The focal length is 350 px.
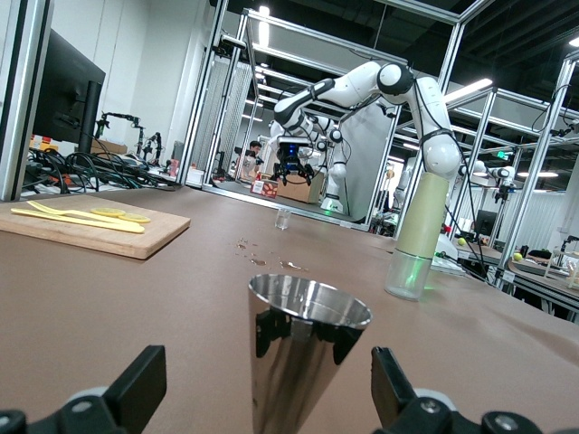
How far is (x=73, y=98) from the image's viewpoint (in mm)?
1242

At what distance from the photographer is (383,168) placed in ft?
8.463

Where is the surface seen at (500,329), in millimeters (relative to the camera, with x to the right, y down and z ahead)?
(354, 185, 591)

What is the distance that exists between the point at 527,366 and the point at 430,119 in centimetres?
79.4

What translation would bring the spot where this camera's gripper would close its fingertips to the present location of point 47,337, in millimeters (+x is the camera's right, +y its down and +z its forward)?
(-167, 22, 87)

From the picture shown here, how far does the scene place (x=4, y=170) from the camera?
1.802ft

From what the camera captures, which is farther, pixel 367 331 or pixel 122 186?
pixel 122 186

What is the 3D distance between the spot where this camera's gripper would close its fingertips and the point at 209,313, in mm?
216

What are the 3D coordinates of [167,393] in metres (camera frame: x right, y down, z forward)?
(-0.081, 0.112, 0.226)

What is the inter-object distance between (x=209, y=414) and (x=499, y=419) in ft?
0.576

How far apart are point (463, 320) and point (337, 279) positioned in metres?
0.223

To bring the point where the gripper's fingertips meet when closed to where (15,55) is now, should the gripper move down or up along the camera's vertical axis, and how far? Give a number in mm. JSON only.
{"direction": "up", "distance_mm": 310}

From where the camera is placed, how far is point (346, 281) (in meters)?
0.662

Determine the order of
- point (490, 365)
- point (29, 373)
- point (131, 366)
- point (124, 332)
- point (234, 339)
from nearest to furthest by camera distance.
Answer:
point (131, 366) < point (29, 373) < point (124, 332) < point (234, 339) < point (490, 365)

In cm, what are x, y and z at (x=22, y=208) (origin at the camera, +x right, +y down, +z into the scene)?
(-40.3, -1.9, 51.6)

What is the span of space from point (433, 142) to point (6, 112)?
1015mm

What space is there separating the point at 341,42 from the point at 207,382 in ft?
8.378

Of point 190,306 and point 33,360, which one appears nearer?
point 33,360

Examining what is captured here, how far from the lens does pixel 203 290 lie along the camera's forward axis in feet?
1.390

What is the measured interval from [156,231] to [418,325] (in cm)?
44.7

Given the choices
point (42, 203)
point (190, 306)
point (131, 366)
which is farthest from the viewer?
point (42, 203)

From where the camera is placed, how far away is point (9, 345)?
0.233 meters

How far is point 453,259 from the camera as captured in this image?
1165mm

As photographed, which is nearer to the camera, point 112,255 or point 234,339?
point 234,339

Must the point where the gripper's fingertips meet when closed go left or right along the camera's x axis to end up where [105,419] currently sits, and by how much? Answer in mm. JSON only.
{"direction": "left", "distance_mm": 42}

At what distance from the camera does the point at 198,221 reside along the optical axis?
902 mm

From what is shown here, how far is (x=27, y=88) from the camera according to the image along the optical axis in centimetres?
54.4
